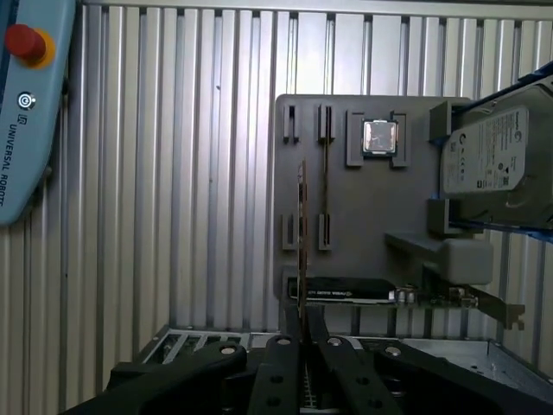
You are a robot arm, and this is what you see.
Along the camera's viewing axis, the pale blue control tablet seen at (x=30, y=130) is 318 millimetres out.
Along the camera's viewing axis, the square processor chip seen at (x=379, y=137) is 340 millimetres out.
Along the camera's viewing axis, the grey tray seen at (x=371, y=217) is 354 millimetres out.
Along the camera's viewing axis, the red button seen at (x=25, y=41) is 295 millimetres out.
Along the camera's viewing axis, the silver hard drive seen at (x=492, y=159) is 268 millimetres out.
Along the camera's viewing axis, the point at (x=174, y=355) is 303 millimetres out.
